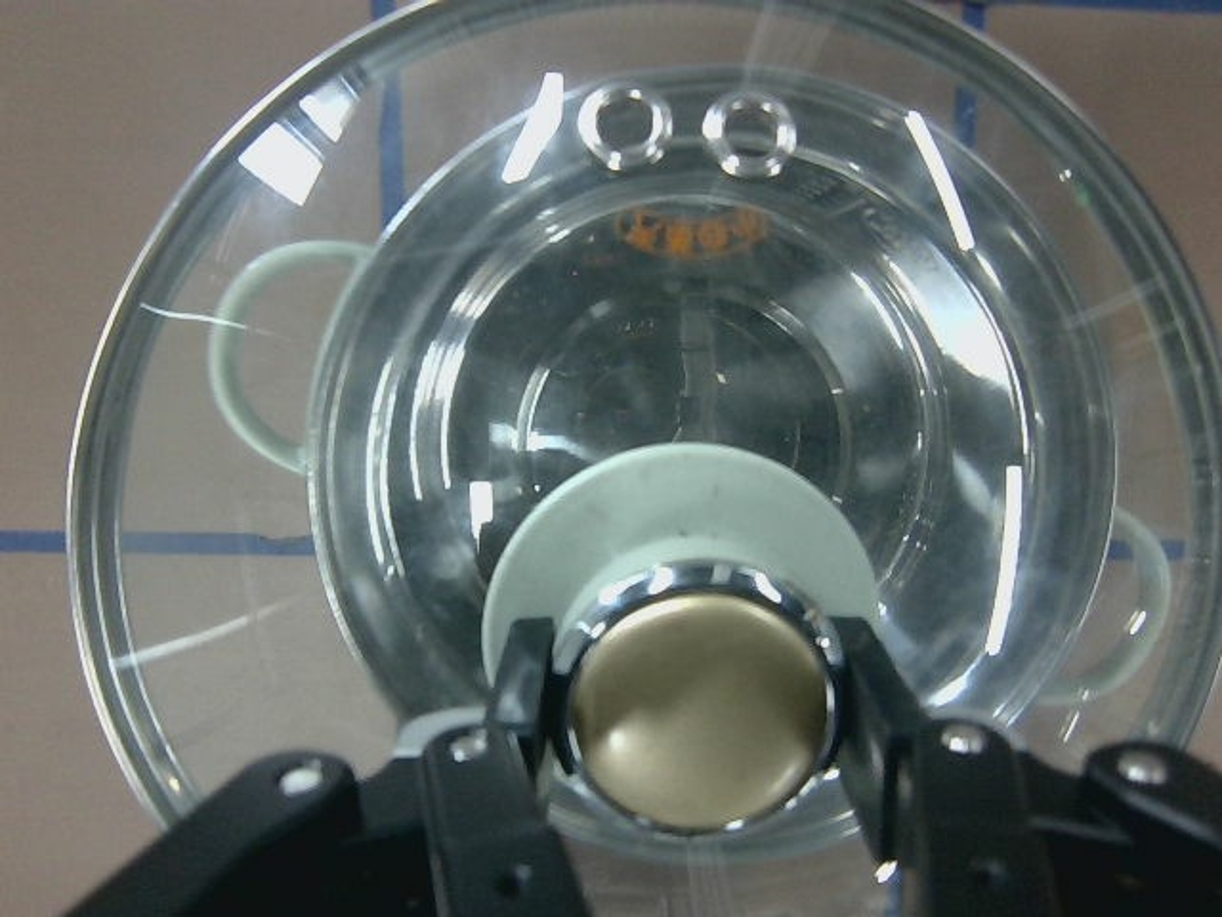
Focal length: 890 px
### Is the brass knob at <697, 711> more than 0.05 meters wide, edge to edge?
no

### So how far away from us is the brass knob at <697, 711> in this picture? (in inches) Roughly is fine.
The depth is 5 inches.

